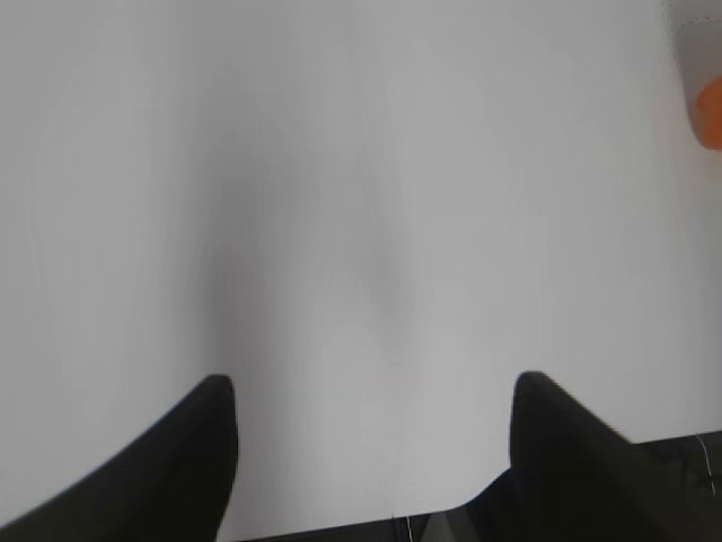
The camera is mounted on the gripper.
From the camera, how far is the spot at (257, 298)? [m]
About 0.354 m.

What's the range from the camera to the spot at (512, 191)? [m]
About 0.371 m.

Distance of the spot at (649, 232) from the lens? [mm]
About 370 mm.

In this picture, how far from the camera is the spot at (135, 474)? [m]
About 0.079 m.

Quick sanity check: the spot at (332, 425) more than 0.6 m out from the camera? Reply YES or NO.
NO.

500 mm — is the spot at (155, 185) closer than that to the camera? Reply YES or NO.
YES.

